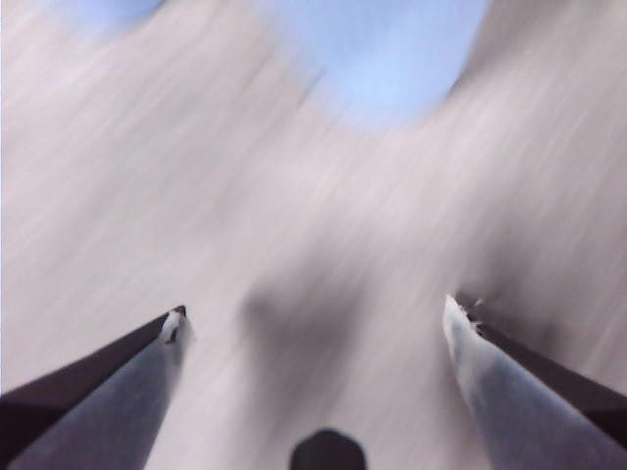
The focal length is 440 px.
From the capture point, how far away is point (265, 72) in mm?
180

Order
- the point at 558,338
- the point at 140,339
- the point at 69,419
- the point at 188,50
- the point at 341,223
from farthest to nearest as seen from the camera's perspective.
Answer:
the point at 188,50 > the point at 341,223 > the point at 558,338 > the point at 140,339 > the point at 69,419

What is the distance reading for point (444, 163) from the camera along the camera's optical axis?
154mm

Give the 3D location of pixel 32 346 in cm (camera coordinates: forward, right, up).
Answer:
(16.7, -10.9, -4.3)

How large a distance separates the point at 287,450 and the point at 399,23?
126 millimetres

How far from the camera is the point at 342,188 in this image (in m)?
0.159

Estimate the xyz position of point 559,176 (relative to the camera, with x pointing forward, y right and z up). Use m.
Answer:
(0.145, 0.078, 0.019)

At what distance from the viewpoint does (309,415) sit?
141 millimetres

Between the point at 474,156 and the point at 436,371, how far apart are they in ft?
0.241

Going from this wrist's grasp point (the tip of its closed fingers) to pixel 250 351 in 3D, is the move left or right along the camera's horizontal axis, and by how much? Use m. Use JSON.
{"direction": "left", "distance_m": 0.024}

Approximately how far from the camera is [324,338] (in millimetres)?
146

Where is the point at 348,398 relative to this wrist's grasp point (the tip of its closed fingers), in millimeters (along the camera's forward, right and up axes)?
(6, 9, -26)

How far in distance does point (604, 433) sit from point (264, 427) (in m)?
0.100

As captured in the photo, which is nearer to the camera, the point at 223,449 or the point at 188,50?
the point at 223,449

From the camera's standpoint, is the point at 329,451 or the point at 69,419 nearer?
the point at 69,419

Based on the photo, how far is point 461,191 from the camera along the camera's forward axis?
0.150 metres

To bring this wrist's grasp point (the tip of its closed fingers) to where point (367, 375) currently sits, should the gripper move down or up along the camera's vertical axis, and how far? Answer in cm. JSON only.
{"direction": "down", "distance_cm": 1.9}

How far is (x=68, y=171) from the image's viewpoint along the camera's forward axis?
0.606ft

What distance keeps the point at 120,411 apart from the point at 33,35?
20.2 centimetres

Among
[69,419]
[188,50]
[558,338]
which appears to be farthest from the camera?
[188,50]

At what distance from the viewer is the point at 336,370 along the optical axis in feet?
0.468

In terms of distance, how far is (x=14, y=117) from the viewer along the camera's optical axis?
199 millimetres

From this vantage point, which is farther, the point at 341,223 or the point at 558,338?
the point at 341,223

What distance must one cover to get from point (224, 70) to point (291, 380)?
0.412ft

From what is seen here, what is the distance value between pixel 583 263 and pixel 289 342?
0.315 ft

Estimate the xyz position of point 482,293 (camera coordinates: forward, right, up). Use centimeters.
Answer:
(14.0, 5.1, -1.9)

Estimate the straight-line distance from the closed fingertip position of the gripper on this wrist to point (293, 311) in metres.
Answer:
0.019
